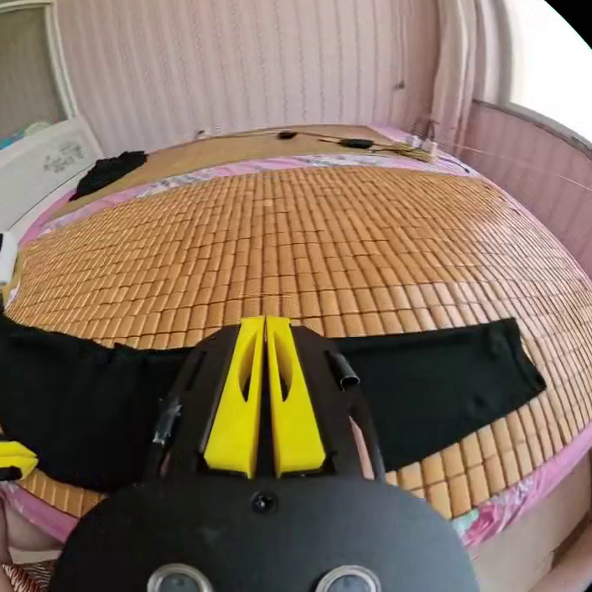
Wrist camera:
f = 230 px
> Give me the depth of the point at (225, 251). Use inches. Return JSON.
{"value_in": 16}
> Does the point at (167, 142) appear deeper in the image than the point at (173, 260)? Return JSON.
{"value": true}
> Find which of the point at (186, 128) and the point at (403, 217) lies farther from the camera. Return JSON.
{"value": "point at (186, 128)"}
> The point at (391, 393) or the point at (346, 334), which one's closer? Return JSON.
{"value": "point at (391, 393)"}
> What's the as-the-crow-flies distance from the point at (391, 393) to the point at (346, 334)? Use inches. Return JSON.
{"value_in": 3}
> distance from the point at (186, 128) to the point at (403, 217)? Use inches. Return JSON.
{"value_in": 70}
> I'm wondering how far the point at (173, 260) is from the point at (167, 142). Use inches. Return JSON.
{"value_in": 68}
